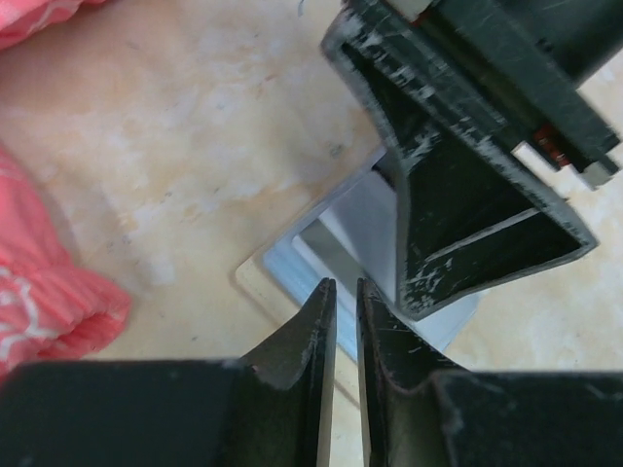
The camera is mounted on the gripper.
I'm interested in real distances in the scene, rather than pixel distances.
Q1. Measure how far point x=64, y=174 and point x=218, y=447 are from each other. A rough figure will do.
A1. 20 cm

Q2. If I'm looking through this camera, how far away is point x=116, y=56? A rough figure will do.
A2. 22 cm

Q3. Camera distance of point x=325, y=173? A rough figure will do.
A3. 23 cm

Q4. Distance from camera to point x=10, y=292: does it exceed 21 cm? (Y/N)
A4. N

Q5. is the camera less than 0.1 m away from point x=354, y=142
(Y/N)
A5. N

